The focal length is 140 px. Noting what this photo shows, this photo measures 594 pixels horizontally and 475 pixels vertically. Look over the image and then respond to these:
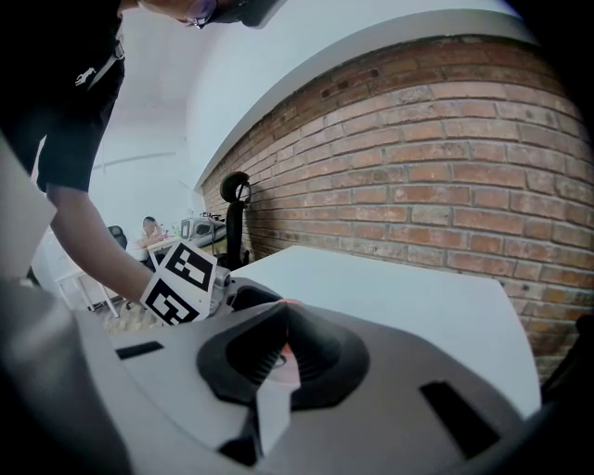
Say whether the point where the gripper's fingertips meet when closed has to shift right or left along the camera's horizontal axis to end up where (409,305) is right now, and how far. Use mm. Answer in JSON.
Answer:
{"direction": "right", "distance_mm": 241}

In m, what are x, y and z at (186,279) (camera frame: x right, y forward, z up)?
(-0.108, 0.116, -0.042)

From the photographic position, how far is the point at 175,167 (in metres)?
1.582

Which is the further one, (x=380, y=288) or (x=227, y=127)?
(x=227, y=127)

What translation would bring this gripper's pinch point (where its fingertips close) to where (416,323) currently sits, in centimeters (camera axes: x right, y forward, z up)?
(22.3, 7.8, -10.2)

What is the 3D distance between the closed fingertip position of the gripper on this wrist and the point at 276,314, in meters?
0.014

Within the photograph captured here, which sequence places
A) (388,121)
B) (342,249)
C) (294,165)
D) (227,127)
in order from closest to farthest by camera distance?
(388,121) → (342,249) → (294,165) → (227,127)

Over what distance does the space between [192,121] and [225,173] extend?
1.043 meters

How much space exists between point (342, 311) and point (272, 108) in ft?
2.609

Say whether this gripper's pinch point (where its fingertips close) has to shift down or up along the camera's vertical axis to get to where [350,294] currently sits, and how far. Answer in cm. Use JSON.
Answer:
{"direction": "down", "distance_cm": 8.3}

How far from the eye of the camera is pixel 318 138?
45.7cm

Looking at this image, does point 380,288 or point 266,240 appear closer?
point 380,288

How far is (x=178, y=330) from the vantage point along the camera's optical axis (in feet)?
0.170

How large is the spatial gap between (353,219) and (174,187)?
2.366 meters

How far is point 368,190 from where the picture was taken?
39.8 cm

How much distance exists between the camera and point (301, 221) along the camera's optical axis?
632 millimetres

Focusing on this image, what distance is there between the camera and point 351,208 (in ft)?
1.495

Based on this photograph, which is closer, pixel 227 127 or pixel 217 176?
pixel 227 127

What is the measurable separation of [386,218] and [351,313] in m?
0.294

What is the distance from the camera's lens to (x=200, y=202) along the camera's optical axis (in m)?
1.882

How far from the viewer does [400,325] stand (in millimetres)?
194

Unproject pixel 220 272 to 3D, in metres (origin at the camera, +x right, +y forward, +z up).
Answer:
(-0.098, 0.169, -0.046)

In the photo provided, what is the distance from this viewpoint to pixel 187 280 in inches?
4.56

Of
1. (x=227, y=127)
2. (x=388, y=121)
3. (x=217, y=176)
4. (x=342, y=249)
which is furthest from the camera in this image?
(x=217, y=176)

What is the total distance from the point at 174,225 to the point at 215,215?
3.835 ft

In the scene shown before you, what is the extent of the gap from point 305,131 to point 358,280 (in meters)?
0.567

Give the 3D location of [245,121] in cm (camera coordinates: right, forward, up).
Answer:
(-24.7, 55.6, 57.1)
